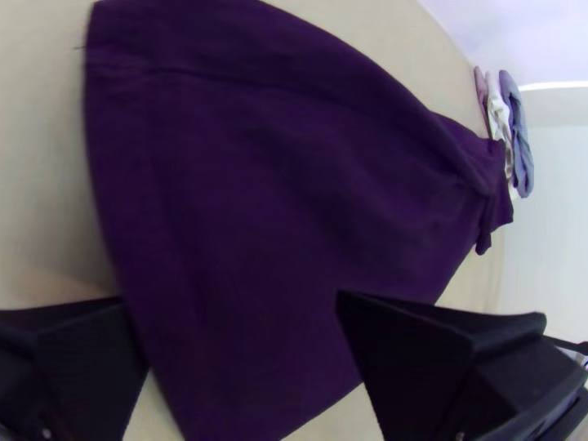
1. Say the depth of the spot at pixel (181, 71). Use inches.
About 4 inches from the camera.
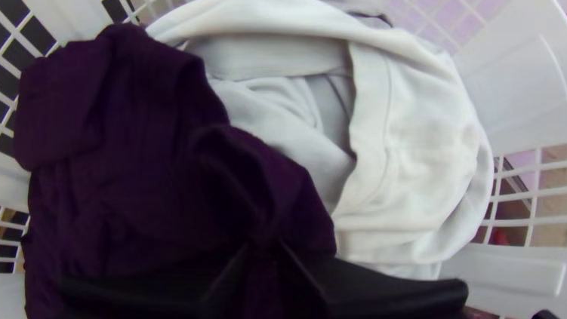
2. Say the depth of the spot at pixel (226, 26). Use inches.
About 5 inches from the camera.
